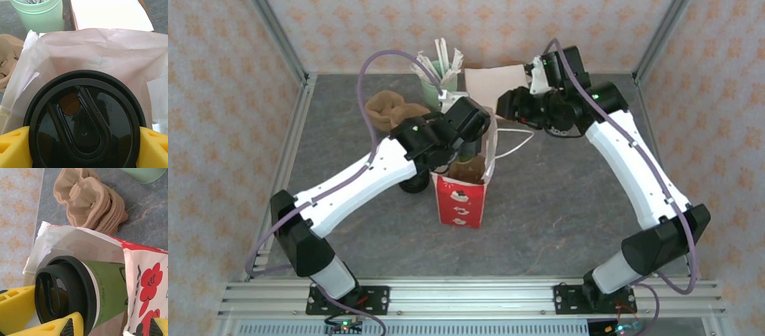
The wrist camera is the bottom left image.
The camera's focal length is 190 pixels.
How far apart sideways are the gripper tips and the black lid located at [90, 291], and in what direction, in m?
0.018 m left

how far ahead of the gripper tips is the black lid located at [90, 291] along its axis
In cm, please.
6.8 cm

